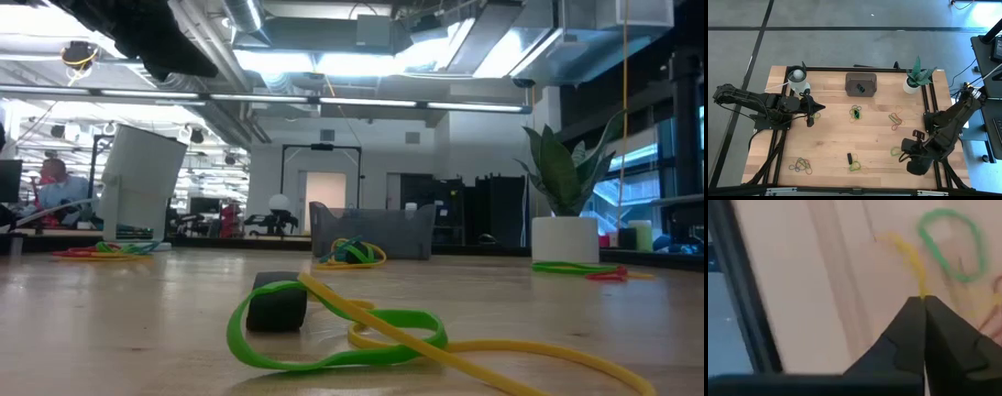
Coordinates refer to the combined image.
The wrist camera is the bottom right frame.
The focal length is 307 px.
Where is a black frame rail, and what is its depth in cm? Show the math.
Location: (728, 253)
Edges: (711, 235), (738, 226)
Apparent size = √((738 − 711)² + (235 − 226)²) = 28 px
True size ≈ 2.5 cm
Depth = focal length × true size ÷ apparent size = 307 × 2.5 ÷ 28 = 27.4 cm
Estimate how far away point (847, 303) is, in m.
0.278
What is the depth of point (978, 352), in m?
0.064
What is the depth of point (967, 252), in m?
0.262
